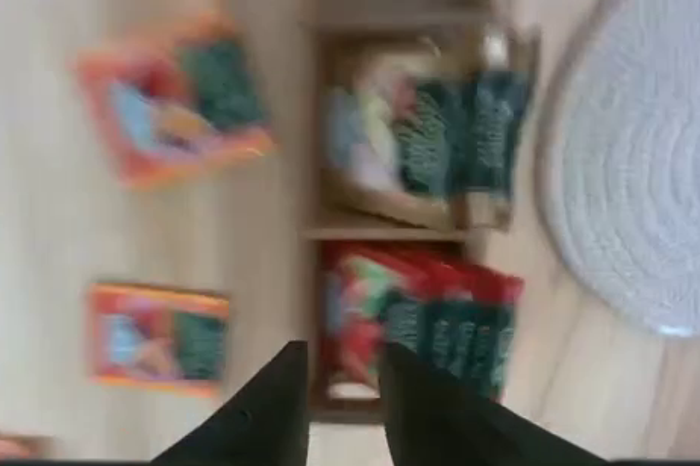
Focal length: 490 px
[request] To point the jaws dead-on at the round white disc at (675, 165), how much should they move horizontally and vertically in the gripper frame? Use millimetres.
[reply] Shift 159 mm right and 25 mm up.
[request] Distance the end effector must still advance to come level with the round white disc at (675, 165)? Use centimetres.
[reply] 12.6 cm in the pointing direction.
